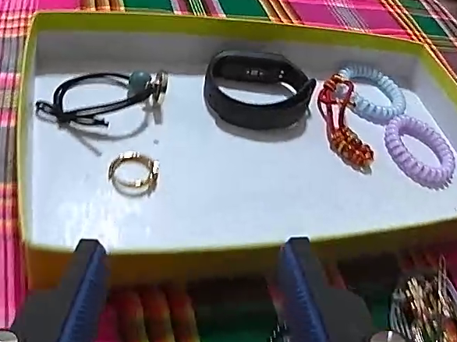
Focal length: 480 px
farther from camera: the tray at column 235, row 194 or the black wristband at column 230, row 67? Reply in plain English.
Between the tray at column 235, row 194 and the black wristband at column 230, row 67, the greater distance from the camera belongs to the black wristband.
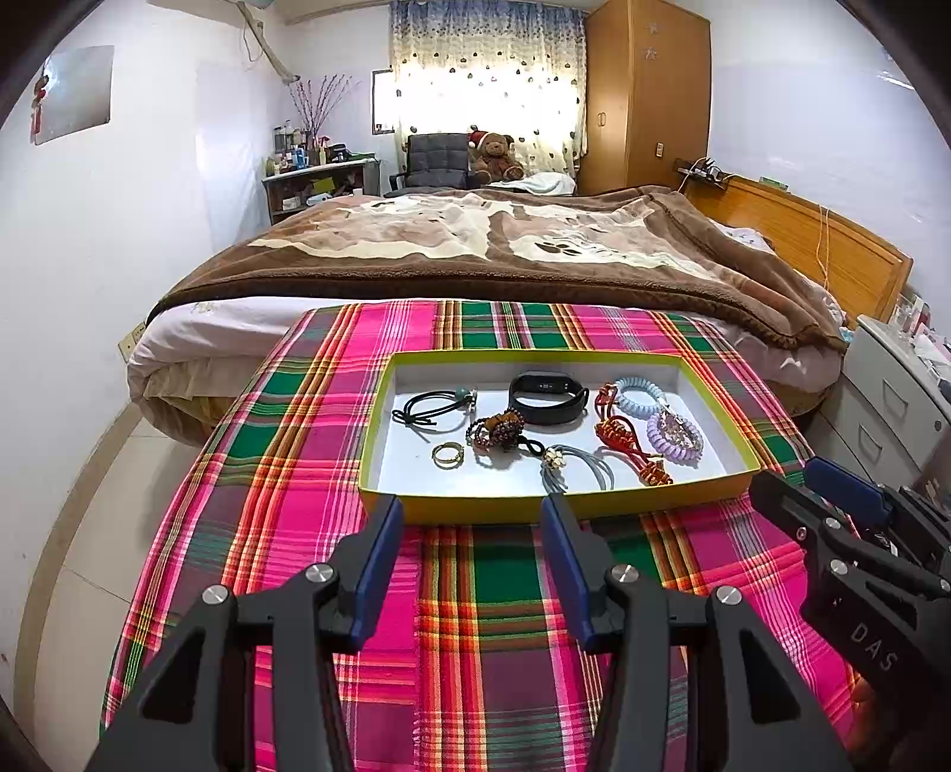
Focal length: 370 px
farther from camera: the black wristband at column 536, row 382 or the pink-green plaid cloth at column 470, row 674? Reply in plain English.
Between the black wristband at column 536, row 382 and the pink-green plaid cloth at column 470, row 674, the greater distance from the camera belongs to the black wristband.
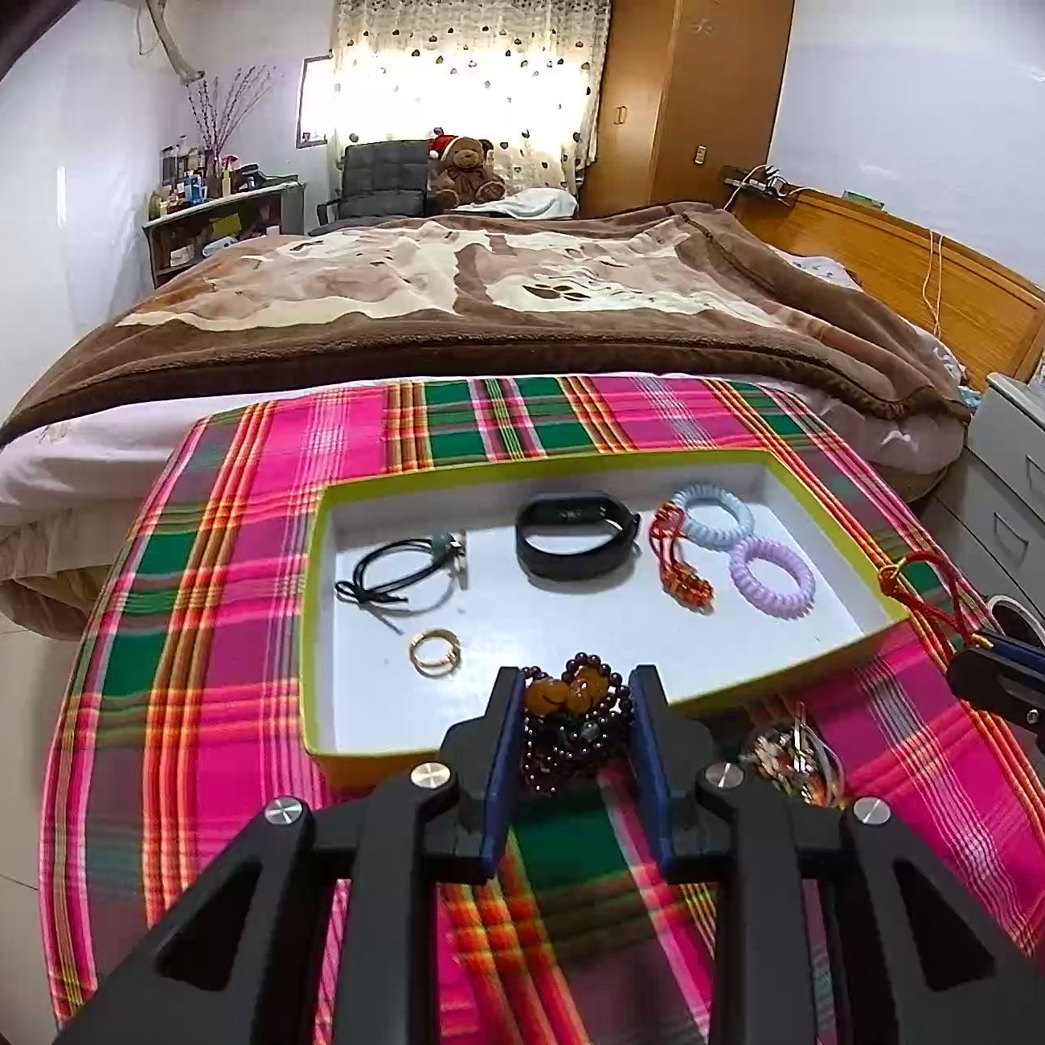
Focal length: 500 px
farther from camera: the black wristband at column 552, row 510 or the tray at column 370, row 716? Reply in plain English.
Between the black wristband at column 552, row 510 and the tray at column 370, row 716, the greater distance from the camera belongs to the black wristband.
